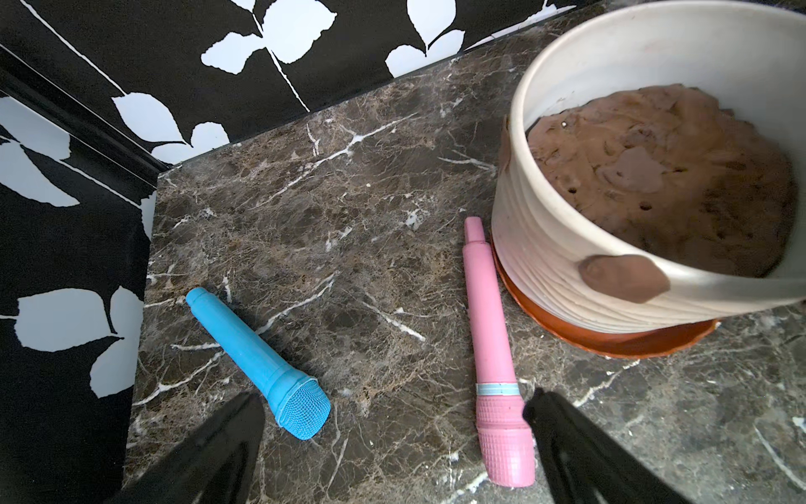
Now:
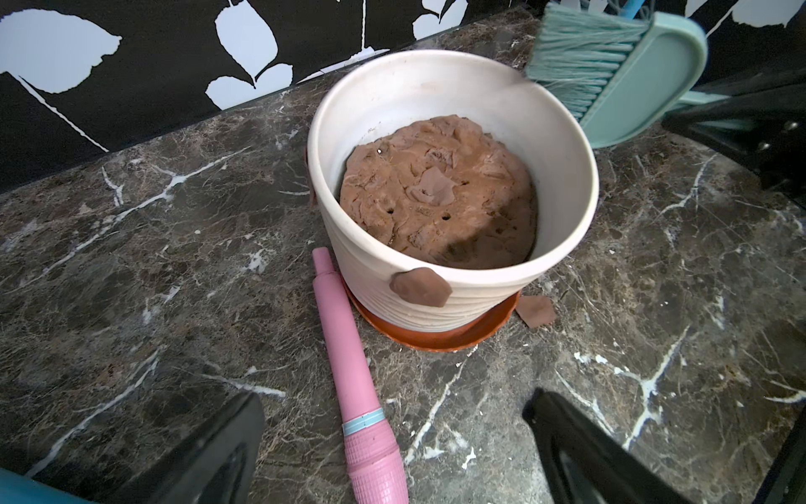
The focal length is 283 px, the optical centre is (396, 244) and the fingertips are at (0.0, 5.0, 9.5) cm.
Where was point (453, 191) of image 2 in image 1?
[661, 178]
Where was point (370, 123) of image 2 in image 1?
[562, 92]
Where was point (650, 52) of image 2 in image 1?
out of view
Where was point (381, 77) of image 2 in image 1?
[597, 37]
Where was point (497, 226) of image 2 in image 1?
[720, 229]
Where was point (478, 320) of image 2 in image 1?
[651, 333]
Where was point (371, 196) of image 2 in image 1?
[553, 171]
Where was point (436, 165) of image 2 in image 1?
[641, 145]
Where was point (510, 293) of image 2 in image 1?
[731, 313]
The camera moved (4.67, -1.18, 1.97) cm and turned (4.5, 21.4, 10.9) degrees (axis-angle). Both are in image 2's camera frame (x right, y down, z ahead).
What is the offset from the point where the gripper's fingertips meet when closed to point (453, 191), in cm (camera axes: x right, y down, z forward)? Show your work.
Same point in image 1: (661, 178)
Lens distortion: small
Without the rotation = (661, 178) rotated by (-4.5, -21.4, -10.9) degrees = (496, 183)
Shift in x = 496 - 453 = 43 px
Pixels from centre = 496 - 396 = 100 px
Depth = (focal length * move right - pixels from centre * move ahead) / shift = (283 * 4.67 - 100 * 1.97) / 43 = (1321.61 - 197) / 43 = 1124.61 / 43 = 26.2 cm
Right of the camera ~ 5.2 cm
Down from the camera ~ -4.5 cm
Offset = (right, down, depth) - fingertips = (5.2, -4.5, 26.2) - (0.0, 5.0, 9.5) = (5.2, -9.5, 16.7) cm
If I closed now, would that point be between the fingertips? no
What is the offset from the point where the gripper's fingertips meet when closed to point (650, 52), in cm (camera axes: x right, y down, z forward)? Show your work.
Same point in image 1: out of view, so can't triangulate
Depth by eye ~ 18.8 cm
Right of the camera ~ 17.0 cm
Down from the camera ~ -11.9 cm
Offset = (right, down, depth) - fingertips = (17.0, -11.9, 18.8) - (0.0, 5.0, 9.5) = (17.0, -16.9, 9.3) cm
If I closed now, would that point be between the fingertips? no
